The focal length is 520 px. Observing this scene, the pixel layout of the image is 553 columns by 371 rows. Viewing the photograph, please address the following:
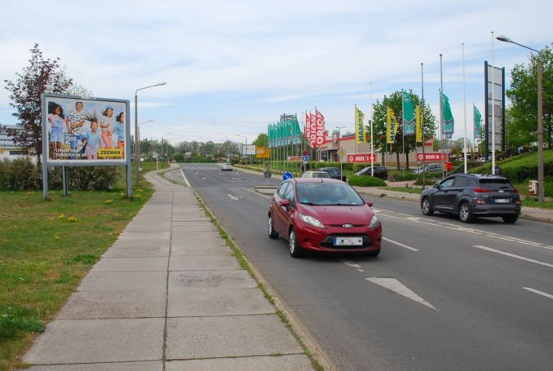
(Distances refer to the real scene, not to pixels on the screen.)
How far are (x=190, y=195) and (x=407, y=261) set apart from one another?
2150 cm

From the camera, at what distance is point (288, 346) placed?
4806 mm

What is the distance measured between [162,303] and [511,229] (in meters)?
12.1

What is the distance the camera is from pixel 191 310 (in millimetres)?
6048

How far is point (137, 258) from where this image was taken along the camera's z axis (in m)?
9.49

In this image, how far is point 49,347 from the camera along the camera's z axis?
15.3 feet

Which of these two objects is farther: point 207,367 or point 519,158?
point 519,158

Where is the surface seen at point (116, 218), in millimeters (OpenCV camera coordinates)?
(-5123, 1044, 16392)

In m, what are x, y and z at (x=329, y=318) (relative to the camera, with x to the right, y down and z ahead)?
(0.62, 1.58, 6.15)

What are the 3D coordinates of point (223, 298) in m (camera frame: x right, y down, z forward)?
(-0.67, 1.45, 6.59)

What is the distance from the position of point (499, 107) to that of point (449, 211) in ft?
43.1

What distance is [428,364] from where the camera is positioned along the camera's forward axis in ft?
15.4

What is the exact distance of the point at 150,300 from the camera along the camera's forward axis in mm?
6477

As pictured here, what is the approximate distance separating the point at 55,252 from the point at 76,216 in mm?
7233

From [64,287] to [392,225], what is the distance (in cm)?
1116

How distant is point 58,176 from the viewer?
95.9 ft

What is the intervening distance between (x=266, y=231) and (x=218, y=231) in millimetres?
1691

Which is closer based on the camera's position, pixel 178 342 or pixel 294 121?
pixel 178 342

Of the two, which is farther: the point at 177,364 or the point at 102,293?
the point at 102,293

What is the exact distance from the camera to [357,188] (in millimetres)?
38342

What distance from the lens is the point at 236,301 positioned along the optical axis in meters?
6.48

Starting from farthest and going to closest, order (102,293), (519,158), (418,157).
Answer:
1. (418,157)
2. (519,158)
3. (102,293)

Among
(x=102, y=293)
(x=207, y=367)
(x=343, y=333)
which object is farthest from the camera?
(x=102, y=293)
